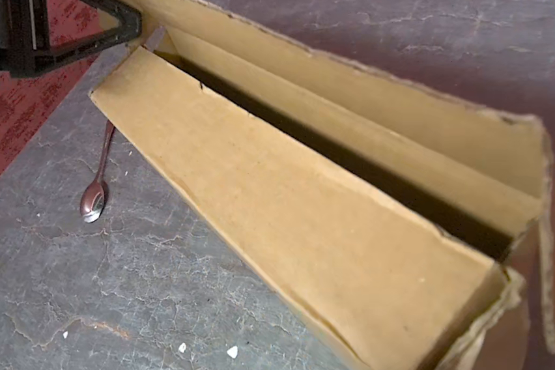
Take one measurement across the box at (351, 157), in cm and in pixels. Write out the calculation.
Actual size ≈ 8.5 cm
Edges: (248, 264), (422, 86)
Apparent size = sqrt((422 - 248)^2 + (264 - 86)^2) = 249 px
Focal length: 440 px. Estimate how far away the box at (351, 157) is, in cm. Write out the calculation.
Distance from the camera = focal length * actual size / apparent size = 440 * 8.5 / 249 = 15.0 cm
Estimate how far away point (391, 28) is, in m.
0.44
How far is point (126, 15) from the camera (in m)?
0.30
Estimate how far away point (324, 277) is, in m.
0.15
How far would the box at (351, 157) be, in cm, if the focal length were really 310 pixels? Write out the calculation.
Distance from the camera = focal length * actual size / apparent size = 310 * 8.5 / 249 = 10.6 cm
